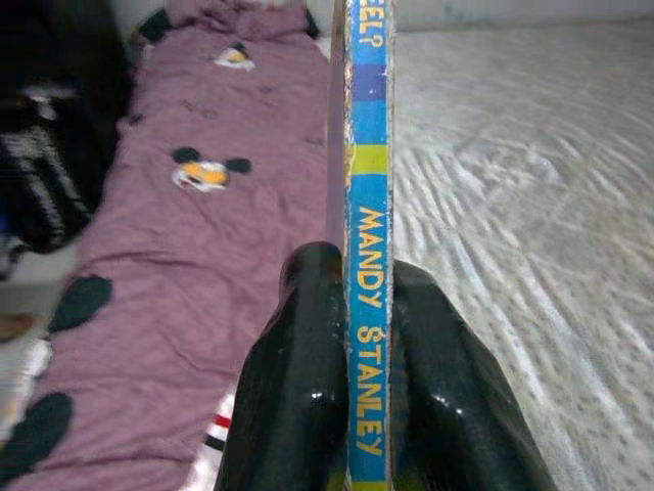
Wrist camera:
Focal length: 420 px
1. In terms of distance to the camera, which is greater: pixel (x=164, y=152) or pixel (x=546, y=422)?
Pixel (x=164, y=152).
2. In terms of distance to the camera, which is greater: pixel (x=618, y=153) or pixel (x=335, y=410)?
Pixel (x=618, y=153).
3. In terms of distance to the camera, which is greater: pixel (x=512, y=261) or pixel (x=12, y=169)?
Pixel (x=12, y=169).
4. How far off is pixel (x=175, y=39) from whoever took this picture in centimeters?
~103.3 centimetres.
